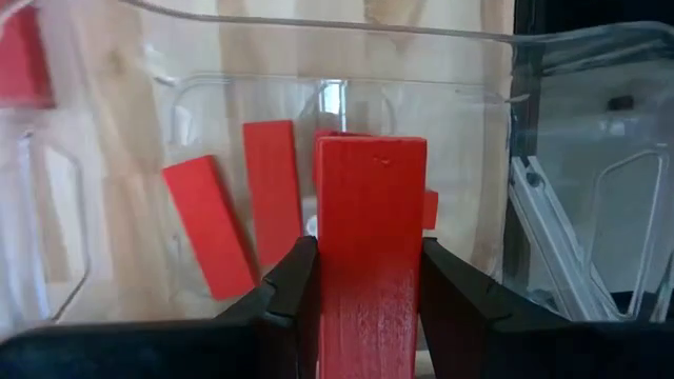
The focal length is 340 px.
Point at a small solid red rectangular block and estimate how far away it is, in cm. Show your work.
Position in the image: (197, 188)
Opposite edges: (188, 237), (236, 218)
Size in the image = √((236 - 188)² + (237 - 218)²) = 52 px
True size ≈ 3.2 cm
Distance from the camera = focal length · true size / size in the image = 340 · 3.2 / 52 = 20.9 cm
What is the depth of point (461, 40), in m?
0.22
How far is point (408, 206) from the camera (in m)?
0.09
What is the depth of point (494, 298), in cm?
6.7
